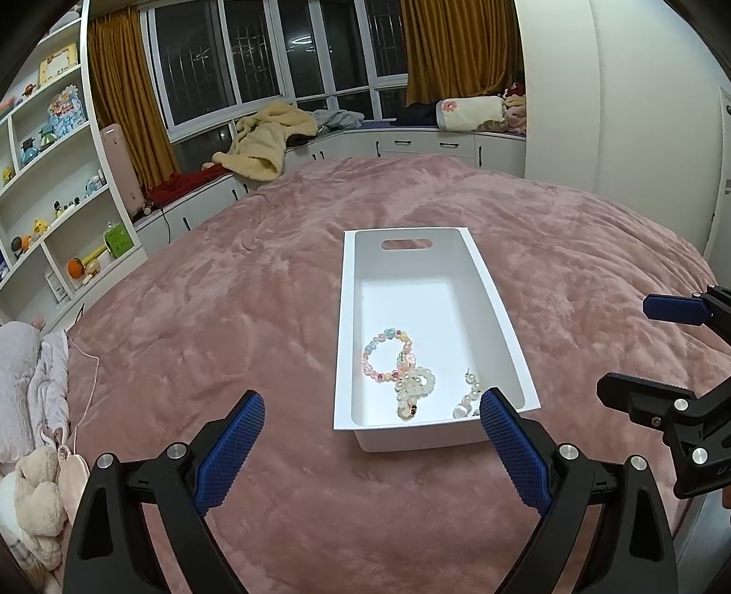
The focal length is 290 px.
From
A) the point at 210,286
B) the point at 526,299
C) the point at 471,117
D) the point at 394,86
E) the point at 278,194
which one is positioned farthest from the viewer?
the point at 394,86

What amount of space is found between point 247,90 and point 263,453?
262.4 cm

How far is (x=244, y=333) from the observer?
16.23 inches

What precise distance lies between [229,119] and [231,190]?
3.005 feet

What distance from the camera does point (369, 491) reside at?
0.252 meters

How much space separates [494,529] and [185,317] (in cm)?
63.8

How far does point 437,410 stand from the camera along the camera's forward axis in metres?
0.315

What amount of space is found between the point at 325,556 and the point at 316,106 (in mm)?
3231

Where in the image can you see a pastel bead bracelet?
(387, 354)

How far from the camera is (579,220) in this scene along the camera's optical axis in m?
0.581

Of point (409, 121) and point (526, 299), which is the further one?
point (409, 121)

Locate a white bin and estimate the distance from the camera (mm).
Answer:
(497, 310), 293 mm

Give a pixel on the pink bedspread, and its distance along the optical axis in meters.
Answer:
(227, 319), 0.432 meters

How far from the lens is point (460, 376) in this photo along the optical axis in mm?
344

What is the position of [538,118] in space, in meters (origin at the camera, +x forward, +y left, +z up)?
(0.992, -0.822, 0.882)

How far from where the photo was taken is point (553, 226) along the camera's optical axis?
22.88 inches

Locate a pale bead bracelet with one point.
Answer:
(415, 389)

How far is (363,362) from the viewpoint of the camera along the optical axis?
1.209ft

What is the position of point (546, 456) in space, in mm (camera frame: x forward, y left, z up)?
(63, -54, -47)

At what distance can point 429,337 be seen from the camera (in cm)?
39.2

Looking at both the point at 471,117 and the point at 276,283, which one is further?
the point at 471,117
